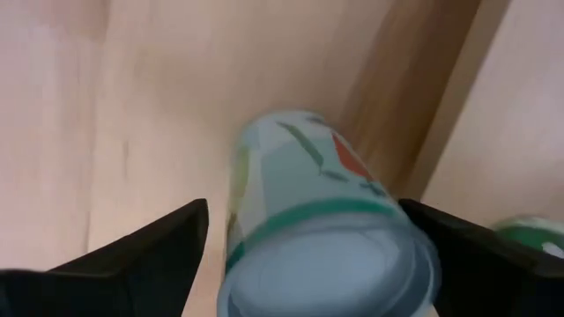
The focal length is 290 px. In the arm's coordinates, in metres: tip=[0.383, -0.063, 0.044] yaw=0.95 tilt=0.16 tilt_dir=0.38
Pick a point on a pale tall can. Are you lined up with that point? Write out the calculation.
Pale tall can: pixel (308, 220)
Spot straight below the gripper: (307, 209)
Gap right in the image: about -0.007 m
Gap up in the image: about 0.016 m, ignoring height (the point only appears below the landing spot because of the viewpoint)
Image right, in the arm's axes = (cos(yaw), sin(yaw)) = (cos(0.95), sin(0.95)) = (0.582, 0.813)
Image up, in the arm's axes = (-sin(yaw), cos(yaw)) = (-0.813, 0.582)
Move = gap right * image right + gap up * image up = -0.007 * (0.582, 0.813) + 0.016 * (-0.813, 0.582) = (-0.017, 0.004) m
New position = tip + move = (0.383, -0.063) + (-0.017, 0.004) = (0.366, -0.059) m
Distance to move = sqrt((-0.017)^2 + 0.004^2) = 0.017 m
Lined up (within 0.02 m)? 0.017 < 0.02, so yes
